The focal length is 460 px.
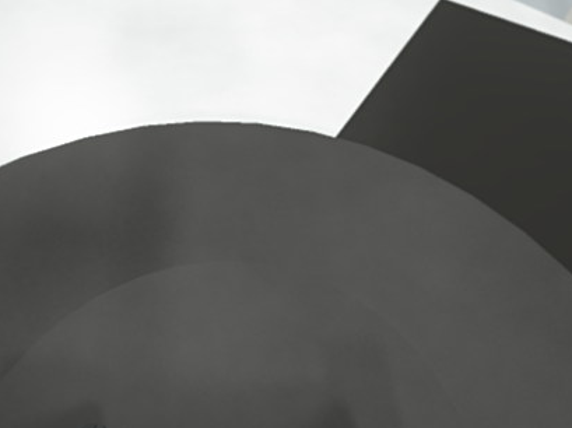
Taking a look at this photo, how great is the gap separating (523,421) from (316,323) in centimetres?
6.5

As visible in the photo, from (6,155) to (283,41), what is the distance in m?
0.152

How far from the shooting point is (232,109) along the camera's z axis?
22.0cm

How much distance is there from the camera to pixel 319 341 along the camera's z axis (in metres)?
0.145

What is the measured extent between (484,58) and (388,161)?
140mm

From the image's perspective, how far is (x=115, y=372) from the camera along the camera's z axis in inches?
5.20

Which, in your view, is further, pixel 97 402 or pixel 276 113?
pixel 276 113

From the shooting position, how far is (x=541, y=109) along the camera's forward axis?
24.3cm

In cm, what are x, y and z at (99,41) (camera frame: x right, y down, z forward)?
(-9.7, -9.0, 24.3)

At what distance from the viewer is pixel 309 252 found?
0.163 m

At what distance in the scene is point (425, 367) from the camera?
0.471ft

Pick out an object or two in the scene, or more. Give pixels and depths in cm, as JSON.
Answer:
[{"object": "plate", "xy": [258, 327], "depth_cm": 14.6}]

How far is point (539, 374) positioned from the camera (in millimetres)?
137

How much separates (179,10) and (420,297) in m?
0.213

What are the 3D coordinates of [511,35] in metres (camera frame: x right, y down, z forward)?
(0.136, -0.108, 0.288)

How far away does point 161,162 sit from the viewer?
0.168 metres

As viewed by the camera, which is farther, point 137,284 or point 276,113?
point 276,113

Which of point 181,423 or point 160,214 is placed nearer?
point 181,423
